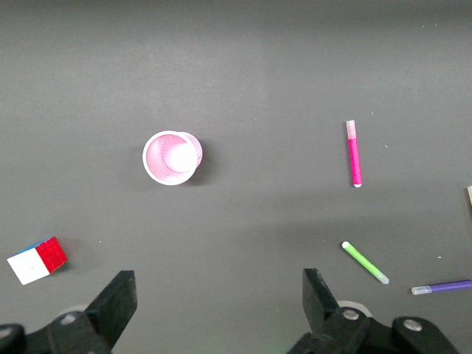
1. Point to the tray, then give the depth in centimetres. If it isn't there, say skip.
skip
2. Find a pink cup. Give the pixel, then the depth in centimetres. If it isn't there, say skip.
(170,158), 55.8 centimetres
